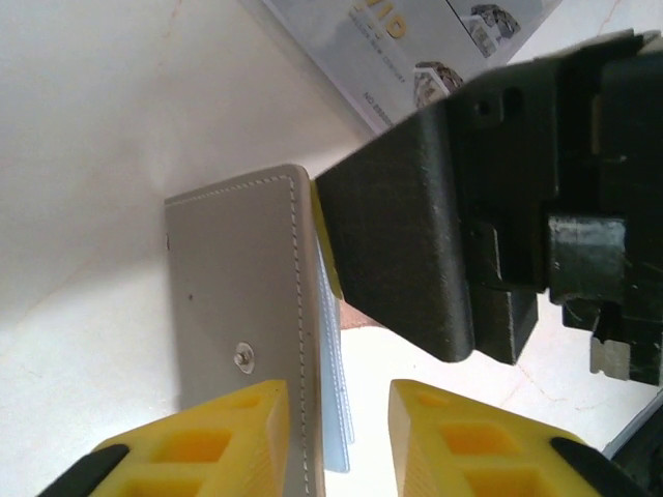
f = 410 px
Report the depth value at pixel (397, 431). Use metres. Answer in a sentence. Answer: From the viewpoint of this photo, pixel (397, 431) is 0.08 m away.
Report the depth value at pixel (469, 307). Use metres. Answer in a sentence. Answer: From the viewpoint of this photo, pixel (469, 307) is 0.09 m away.
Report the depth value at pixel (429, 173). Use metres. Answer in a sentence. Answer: From the viewpoint of this photo, pixel (429, 173) is 0.08 m away.
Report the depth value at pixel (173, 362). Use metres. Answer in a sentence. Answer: From the viewpoint of this photo, pixel (173, 362) is 0.16 m away.
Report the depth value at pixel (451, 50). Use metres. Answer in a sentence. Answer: From the viewpoint of this photo, pixel (451, 50) is 0.18 m away.
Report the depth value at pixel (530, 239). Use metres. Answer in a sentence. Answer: From the viewpoint of this photo, pixel (530, 239) is 0.08 m away.
